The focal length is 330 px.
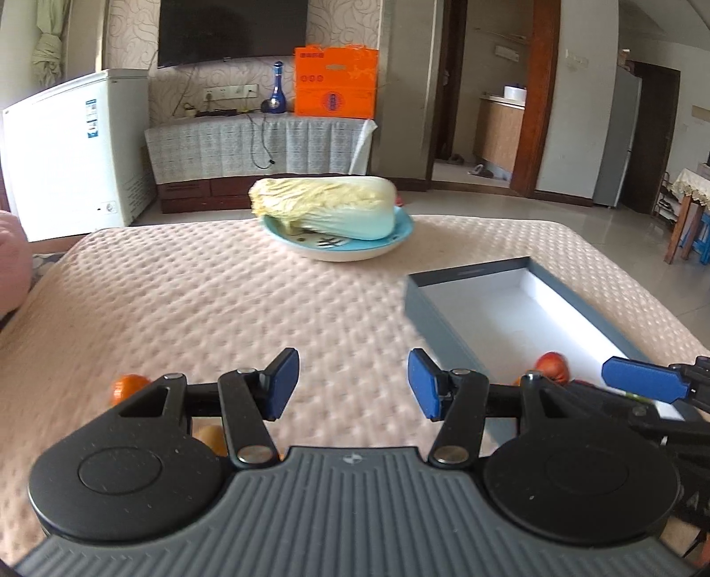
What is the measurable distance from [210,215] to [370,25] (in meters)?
1.509

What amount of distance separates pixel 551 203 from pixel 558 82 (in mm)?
1071

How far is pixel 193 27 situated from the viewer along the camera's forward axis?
135.7 centimetres

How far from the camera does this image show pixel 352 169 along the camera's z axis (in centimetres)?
169.7

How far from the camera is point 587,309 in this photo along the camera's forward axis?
28.3 cm

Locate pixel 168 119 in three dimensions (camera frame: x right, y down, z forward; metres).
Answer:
(-1.181, -1.015, 1.698)

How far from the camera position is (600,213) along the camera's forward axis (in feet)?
8.280

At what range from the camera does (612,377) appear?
150 mm

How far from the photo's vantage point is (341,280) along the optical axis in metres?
0.373

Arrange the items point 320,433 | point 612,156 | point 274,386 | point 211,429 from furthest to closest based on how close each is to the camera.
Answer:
point 612,156, point 320,433, point 211,429, point 274,386

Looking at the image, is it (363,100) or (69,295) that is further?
(363,100)

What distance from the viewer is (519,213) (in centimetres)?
215.2

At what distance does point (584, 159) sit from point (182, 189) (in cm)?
314.6

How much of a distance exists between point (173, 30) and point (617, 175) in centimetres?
394.7

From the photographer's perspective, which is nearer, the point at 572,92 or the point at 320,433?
the point at 320,433

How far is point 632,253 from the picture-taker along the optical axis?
72.32 inches

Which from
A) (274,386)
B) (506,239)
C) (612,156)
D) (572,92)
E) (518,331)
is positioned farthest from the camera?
(612,156)

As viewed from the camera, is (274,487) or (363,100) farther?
(363,100)

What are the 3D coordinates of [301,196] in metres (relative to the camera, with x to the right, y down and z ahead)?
(-0.067, -0.104, 0.411)

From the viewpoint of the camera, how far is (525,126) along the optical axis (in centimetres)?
226.7

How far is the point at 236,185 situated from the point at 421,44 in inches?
56.99

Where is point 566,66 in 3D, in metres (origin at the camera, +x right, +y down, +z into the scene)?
(1.687, -1.683, 1.816)

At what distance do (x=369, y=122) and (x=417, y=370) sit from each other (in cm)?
163.8
